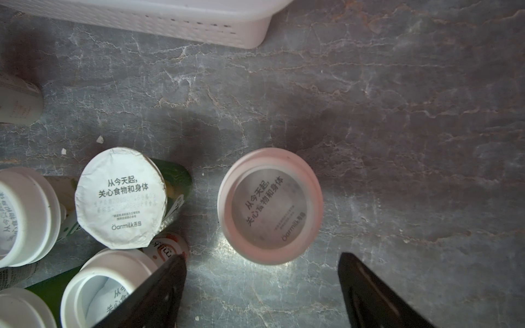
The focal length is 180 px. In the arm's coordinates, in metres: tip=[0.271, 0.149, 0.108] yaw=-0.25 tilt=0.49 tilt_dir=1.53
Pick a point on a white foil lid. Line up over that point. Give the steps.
White foil lid: pixel (121, 198)
Where the gripper would land: (270, 214)
Error right in the image ≈ -0.111 m
Error up in the image ≈ 0.024 m
Image right, in the arm's axes = (cos(yaw), sin(yaw)) = (cos(-0.25), sin(-0.25)) = (0.969, -0.247)
Image up, in the arm's axes = (-sin(yaw), cos(yaw)) = (0.247, 0.969)
Move = error right × image right + error up × image up = -0.111 × (0.969, -0.247) + 0.024 × (0.247, 0.969) = (-0.102, 0.051) m
New position = tip + move = (0.271, 0.149) + (-0.102, 0.051) = (0.169, 0.200) m
Length of the move = √((-0.102)² + 0.051²) = 0.114 m
Lined up before the move (within 0.02 m)? 0.114 ≥ 0.02, so no
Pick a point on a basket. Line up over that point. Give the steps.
Basket: pixel (230, 17)
Where the gripper would land: (270, 214)
Error right in the image ≈ -0.015 m
Error up in the image ≈ 0.116 m
Image right, in the arm's axes = (cos(yaw), sin(yaw)) = (cos(-0.25), sin(-0.25)) = (0.969, -0.247)
Image up, in the arm's axes = (-sin(yaw), cos(yaw)) = (0.247, 0.969)
Move = error right × image right + error up × image up = -0.015 × (0.969, -0.247) + 0.116 × (0.247, 0.969) = (0.014, 0.116) m
New position = tip + move = (0.271, 0.149) + (0.014, 0.116) = (0.285, 0.265) m
Length of the move = √(0.014² + 0.116²) = 0.117 m
Lined up before the move (within 0.02 m)? 0.117 ≥ 0.02, so no
